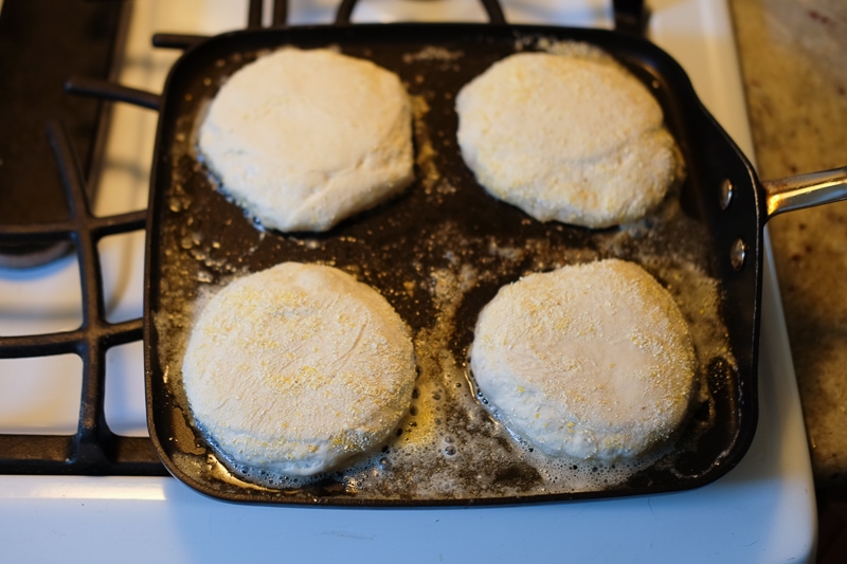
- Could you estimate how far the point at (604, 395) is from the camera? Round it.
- 43 cm.
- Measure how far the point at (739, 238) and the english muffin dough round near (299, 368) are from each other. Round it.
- 21 cm.
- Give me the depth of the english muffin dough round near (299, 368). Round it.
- 43 cm.
